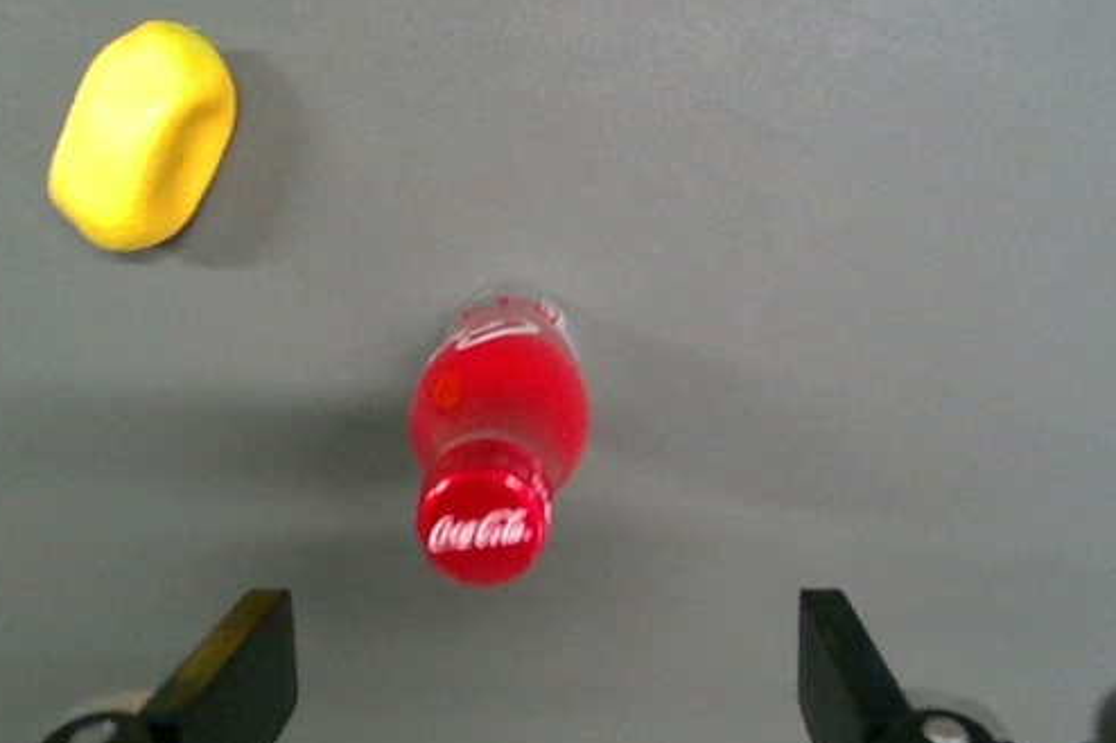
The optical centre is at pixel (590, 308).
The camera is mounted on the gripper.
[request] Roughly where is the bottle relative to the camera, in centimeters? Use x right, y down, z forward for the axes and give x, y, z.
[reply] (-2.2, 2.4, 20.8)
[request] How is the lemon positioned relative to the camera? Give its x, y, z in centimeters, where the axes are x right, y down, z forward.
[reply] (-14.7, -5.7, 28.5)
